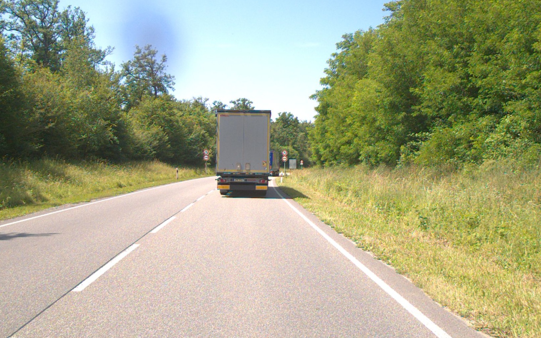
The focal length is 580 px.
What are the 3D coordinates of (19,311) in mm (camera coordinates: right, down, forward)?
(-2601, 1410, 5910)

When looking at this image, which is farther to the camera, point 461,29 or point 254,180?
point 254,180

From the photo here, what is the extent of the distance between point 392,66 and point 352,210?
11.9 m

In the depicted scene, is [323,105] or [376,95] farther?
[323,105]

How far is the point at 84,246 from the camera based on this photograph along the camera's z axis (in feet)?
34.4

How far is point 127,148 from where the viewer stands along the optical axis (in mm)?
53784

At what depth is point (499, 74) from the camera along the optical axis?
2193cm

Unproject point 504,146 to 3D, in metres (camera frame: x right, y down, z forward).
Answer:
(8.43, -0.78, 21.00)

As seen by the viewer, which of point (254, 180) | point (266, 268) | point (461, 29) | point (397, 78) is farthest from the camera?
point (397, 78)

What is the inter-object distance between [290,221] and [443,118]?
59.1 feet

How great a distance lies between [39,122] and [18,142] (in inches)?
71.9

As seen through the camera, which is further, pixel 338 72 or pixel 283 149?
pixel 283 149

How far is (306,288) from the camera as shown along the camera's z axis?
7268 millimetres

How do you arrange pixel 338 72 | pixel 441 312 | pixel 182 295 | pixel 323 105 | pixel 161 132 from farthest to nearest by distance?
pixel 161 132 → pixel 323 105 → pixel 338 72 → pixel 182 295 → pixel 441 312

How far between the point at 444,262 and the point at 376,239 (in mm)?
2738

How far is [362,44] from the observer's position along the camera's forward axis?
5147 cm

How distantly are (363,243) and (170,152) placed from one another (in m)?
68.6

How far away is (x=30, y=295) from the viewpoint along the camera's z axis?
664 centimetres

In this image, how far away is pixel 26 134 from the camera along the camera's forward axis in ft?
107

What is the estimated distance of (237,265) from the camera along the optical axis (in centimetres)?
879

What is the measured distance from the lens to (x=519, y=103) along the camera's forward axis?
18.1 meters

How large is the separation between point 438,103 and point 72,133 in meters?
29.5

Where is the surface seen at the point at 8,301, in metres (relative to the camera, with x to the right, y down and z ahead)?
(-2.91, 1.41, 6.34)
